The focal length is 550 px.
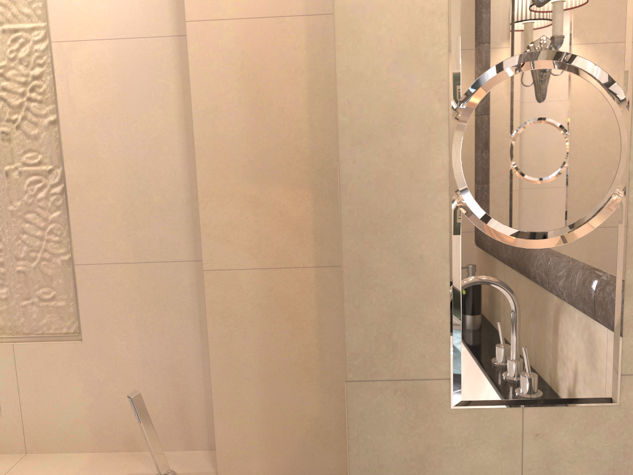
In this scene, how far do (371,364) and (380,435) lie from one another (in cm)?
10

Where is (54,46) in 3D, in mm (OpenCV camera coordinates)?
(-741, -539, 1548)

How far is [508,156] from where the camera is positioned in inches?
25.6

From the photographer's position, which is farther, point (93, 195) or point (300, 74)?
point (93, 195)

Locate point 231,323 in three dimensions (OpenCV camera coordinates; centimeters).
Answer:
(-23, 23, 149)

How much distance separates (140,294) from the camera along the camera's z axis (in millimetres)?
1642

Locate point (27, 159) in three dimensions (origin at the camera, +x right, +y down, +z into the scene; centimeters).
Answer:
(-86, -23, 162)

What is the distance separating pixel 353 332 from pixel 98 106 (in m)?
1.21

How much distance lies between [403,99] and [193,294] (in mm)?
1142

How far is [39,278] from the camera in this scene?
1.67m

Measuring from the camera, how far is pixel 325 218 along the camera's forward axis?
1.44 meters

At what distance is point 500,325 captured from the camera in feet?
2.23

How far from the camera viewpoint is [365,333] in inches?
27.3

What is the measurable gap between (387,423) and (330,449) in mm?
895

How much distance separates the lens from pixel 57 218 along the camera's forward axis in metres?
1.64

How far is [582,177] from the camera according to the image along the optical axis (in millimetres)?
652

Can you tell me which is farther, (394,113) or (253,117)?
(253,117)

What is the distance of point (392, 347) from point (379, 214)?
0.17 m

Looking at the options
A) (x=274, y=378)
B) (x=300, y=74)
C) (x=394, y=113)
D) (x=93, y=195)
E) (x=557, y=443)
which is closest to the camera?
(x=394, y=113)

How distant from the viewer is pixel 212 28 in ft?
4.53

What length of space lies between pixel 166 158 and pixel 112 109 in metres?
0.21

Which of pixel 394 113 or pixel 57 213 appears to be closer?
pixel 394 113

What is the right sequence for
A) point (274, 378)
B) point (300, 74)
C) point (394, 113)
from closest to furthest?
point (394, 113) → point (300, 74) → point (274, 378)
